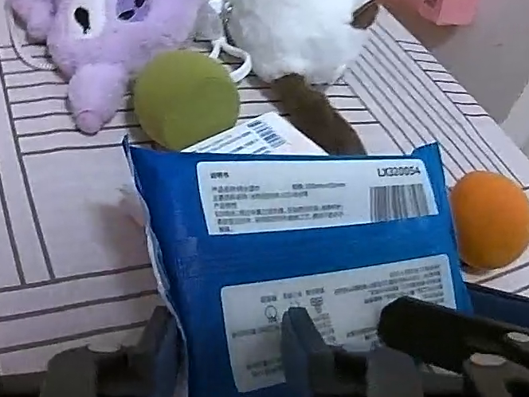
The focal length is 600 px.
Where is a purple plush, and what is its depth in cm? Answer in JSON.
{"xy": [109, 10], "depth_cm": 24.6}
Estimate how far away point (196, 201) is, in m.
0.17
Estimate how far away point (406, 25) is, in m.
1.02
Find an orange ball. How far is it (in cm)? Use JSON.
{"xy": [491, 219], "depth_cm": 22.9}
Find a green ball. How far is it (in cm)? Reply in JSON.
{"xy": [186, 98], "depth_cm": 22.8}
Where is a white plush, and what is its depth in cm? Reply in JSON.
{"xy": [300, 14], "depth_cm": 27.3}
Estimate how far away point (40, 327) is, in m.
0.17
